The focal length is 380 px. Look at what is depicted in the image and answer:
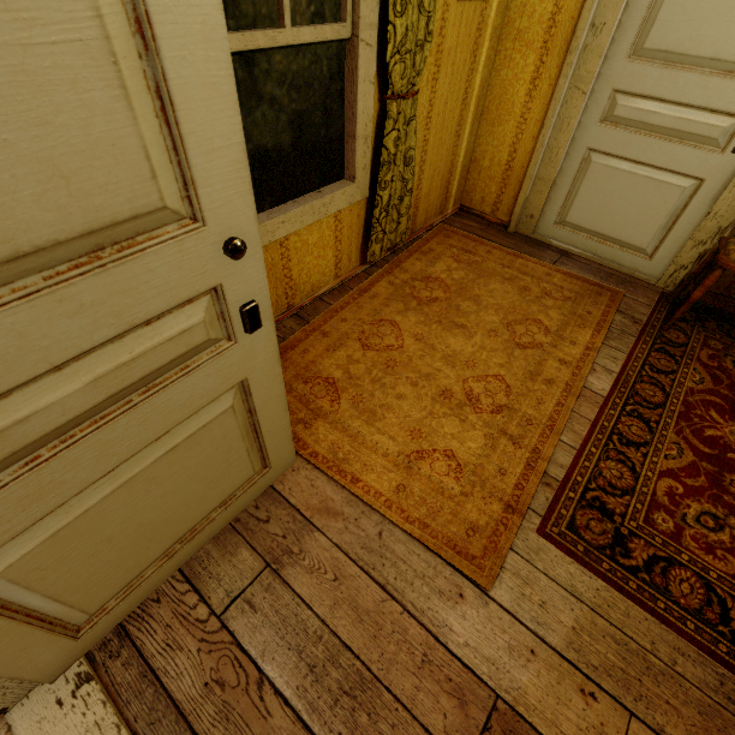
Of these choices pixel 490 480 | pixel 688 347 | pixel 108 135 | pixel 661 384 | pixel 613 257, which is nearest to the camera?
pixel 108 135

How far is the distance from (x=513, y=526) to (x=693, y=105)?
2932 millimetres

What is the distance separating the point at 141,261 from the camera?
802 millimetres

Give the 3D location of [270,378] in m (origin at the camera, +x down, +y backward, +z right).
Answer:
(0.04, -1.37, -0.34)

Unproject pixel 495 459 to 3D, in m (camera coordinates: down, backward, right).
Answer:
(0.47, -1.96, 0.65)

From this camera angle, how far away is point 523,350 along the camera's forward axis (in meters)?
2.53

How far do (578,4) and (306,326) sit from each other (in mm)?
2780

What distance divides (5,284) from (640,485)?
245 cm

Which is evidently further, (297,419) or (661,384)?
(661,384)

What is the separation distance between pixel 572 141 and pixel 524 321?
1.56m

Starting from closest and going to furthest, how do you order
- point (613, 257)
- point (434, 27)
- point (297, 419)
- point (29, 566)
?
point (29, 566)
point (297, 419)
point (434, 27)
point (613, 257)

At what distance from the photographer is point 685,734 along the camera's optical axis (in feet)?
4.24

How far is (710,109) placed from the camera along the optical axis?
8.18ft

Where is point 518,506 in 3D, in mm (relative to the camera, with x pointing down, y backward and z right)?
(651, -1795, 707)

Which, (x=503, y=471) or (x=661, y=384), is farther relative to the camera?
(x=661, y=384)

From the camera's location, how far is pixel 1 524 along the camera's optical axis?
0.85 m

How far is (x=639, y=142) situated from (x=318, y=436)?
307cm

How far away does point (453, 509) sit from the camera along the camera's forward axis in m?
1.77

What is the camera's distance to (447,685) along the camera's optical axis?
134 centimetres

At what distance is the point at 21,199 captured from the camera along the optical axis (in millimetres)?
608

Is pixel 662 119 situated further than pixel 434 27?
Yes

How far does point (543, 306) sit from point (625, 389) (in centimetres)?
82

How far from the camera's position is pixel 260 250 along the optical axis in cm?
104
